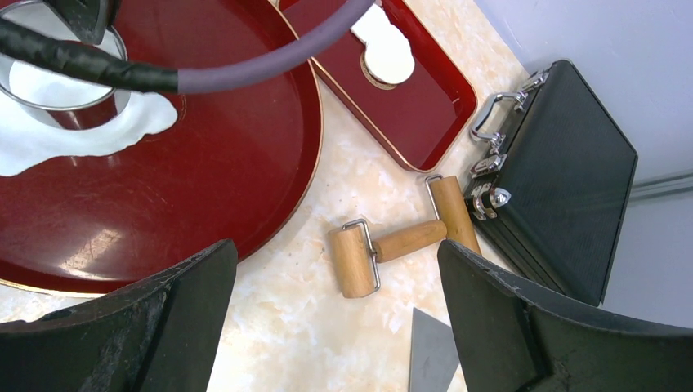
1. If the image were rotated 180 degrees, which side would the round plate located at (107,216) be on, left or right? Format: JSON
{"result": "right"}
2. If you stood in front of the camera facing into its lens, which hand would be on the side of the round plate located at (107,216): right or left? Format: JSON
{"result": "right"}
